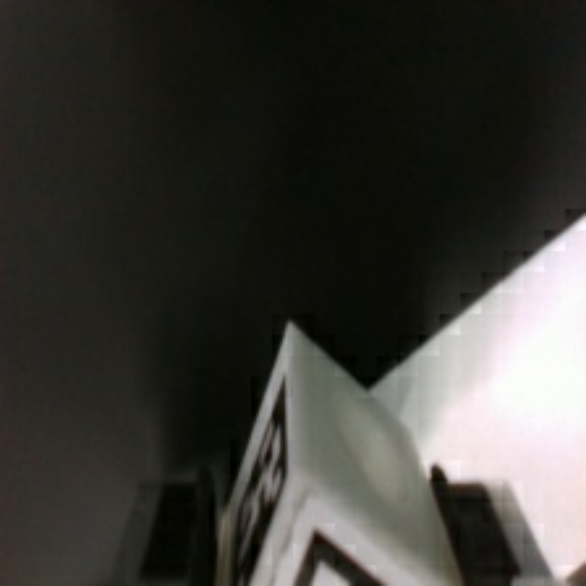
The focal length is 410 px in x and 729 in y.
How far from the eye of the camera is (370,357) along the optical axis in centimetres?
9.1

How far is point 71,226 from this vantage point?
0.08 m

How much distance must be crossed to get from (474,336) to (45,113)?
9.0 cm

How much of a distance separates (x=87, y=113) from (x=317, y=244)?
0.147 ft

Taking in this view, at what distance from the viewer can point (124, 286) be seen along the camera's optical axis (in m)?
0.08

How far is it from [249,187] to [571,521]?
9.6 centimetres

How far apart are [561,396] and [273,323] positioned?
0.231ft

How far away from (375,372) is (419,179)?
1.00 inches

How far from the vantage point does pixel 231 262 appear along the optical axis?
8.3 centimetres

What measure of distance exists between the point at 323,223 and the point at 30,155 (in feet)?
0.18

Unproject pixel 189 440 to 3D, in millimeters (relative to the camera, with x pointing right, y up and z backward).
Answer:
(-23, -19, -90)

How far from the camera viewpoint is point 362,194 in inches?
3.28

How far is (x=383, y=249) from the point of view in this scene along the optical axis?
0.282 feet

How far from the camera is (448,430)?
0.10 metres

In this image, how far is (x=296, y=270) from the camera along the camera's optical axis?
0.278 ft

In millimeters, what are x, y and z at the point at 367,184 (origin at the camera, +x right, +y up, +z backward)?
(14, 12, -83)

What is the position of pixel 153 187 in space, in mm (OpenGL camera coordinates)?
(-27, 11, -79)

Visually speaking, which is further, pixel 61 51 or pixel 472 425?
pixel 472 425

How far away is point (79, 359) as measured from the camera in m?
0.08
